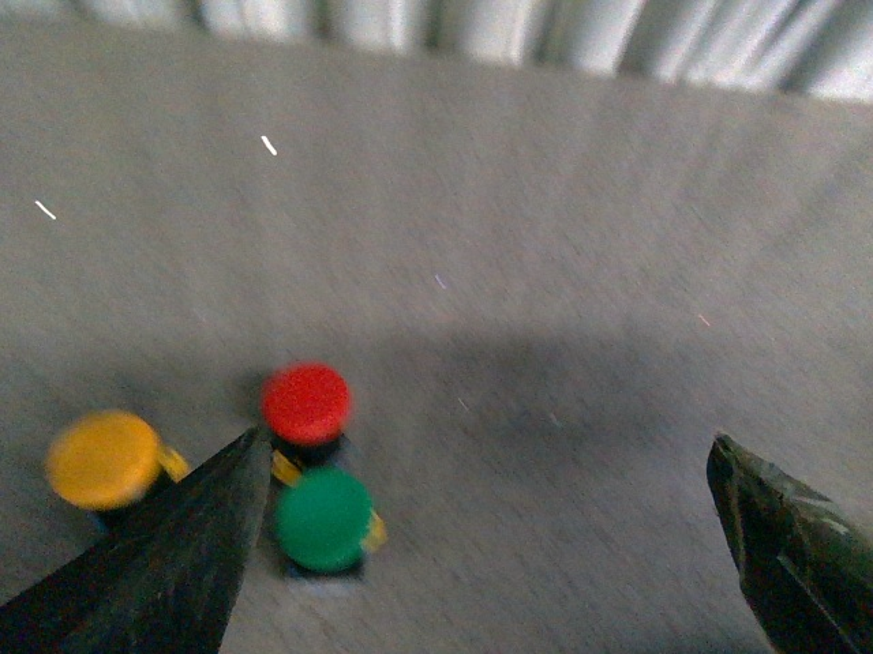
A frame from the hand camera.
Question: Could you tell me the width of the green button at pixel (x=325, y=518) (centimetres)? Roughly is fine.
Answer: The green button at pixel (x=325, y=518): about 4 centimetres.

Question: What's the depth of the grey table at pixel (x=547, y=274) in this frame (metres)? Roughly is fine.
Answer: Roughly 0.45 metres from the viewpoint.

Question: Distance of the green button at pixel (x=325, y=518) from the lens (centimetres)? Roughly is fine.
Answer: I'd estimate 22 centimetres.

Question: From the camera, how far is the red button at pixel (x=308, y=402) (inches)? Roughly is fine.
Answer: The depth is 10 inches.

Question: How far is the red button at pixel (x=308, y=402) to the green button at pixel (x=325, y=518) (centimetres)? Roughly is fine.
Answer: About 5 centimetres, straight-line.

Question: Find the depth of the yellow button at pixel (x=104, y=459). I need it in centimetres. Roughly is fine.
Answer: It's 21 centimetres away.

